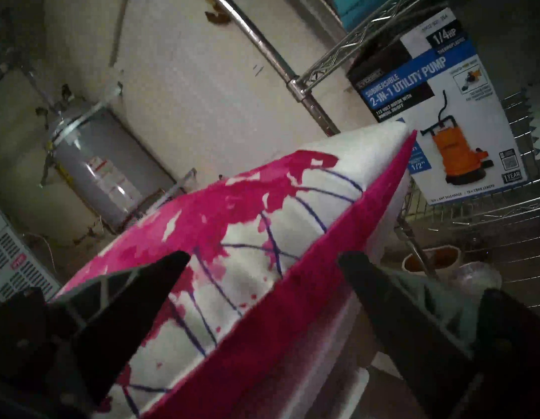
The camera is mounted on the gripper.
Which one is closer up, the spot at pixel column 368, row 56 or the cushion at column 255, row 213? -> The cushion at column 255, row 213 is closest.
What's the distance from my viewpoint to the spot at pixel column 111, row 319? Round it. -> Maybe 7 centimeters.
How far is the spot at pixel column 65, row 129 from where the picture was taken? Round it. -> Looks like 152 centimeters.
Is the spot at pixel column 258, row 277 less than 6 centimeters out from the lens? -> no
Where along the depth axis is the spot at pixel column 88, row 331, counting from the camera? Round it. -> Looks like 6 centimeters.
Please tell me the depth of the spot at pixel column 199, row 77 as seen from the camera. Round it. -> About 121 centimeters from the camera.
